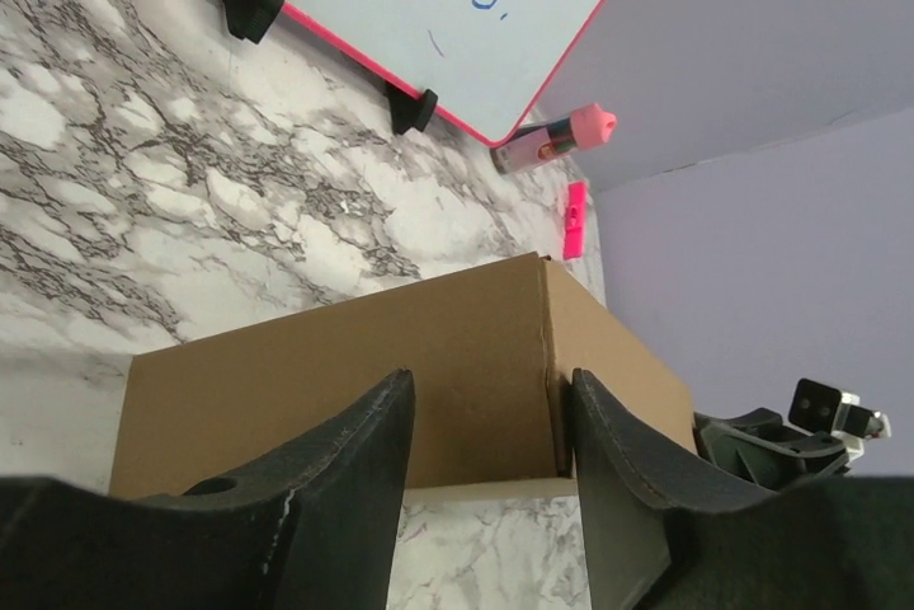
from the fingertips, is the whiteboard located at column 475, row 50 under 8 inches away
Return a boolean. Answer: False
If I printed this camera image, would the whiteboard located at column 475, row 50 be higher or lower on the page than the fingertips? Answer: The whiteboard located at column 475, row 50 is higher in the camera image.
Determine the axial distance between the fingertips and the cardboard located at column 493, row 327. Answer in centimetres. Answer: About 1.0 centimetres, forward only.
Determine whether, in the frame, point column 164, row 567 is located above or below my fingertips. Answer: In the frame, point column 164, row 567 is below the fingertips.
